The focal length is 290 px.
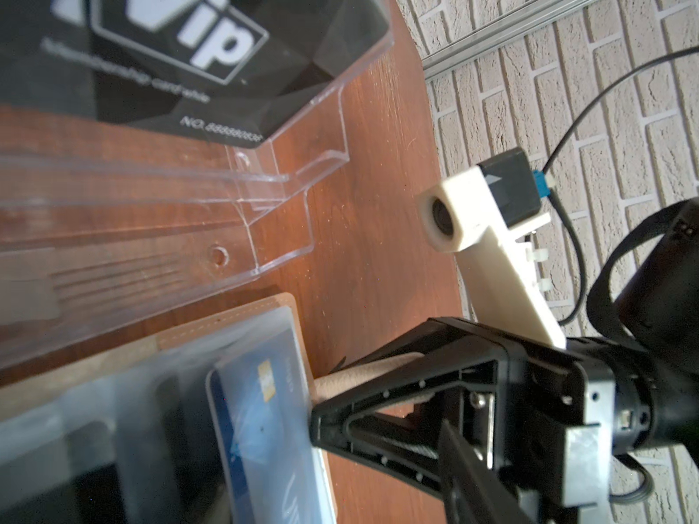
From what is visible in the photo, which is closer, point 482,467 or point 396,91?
point 482,467

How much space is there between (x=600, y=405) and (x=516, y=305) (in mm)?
46

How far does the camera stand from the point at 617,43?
20.56 inches

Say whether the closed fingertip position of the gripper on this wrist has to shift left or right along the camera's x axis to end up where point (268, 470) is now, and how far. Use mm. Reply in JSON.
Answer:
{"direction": "left", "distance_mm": 26}

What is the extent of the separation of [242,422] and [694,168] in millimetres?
730

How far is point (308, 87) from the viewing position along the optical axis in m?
0.08

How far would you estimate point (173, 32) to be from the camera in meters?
0.05

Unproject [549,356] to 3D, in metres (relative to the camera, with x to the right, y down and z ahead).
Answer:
(0.082, 0.036, 0.118)

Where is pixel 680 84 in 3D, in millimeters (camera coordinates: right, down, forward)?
(541, -270, 483)

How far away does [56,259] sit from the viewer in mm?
70

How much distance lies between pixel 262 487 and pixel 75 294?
0.07 metres

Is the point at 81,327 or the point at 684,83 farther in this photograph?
the point at 684,83

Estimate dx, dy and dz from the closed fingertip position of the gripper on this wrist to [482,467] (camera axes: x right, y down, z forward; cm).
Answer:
(3.3, -0.6, -2.1)

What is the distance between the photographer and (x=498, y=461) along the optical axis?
11.6 cm

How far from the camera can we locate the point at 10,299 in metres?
0.06

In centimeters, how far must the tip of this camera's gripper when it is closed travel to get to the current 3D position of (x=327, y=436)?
3.2

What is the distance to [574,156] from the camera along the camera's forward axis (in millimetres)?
549

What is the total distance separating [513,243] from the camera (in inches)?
5.09

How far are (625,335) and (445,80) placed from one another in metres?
0.66

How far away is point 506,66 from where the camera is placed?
1.984 feet

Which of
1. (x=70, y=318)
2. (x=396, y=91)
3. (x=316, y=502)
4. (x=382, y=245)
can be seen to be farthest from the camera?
(x=396, y=91)

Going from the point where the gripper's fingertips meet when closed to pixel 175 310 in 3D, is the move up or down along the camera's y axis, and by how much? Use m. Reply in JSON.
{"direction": "up", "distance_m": 0.040}

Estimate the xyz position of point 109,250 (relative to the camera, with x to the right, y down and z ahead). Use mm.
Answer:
(-65, -3, 80)

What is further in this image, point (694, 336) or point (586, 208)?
point (586, 208)

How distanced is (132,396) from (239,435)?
29 mm

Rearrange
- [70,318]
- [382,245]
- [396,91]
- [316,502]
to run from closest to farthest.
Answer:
1. [70,318]
2. [316,502]
3. [382,245]
4. [396,91]

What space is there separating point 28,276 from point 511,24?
2.539ft
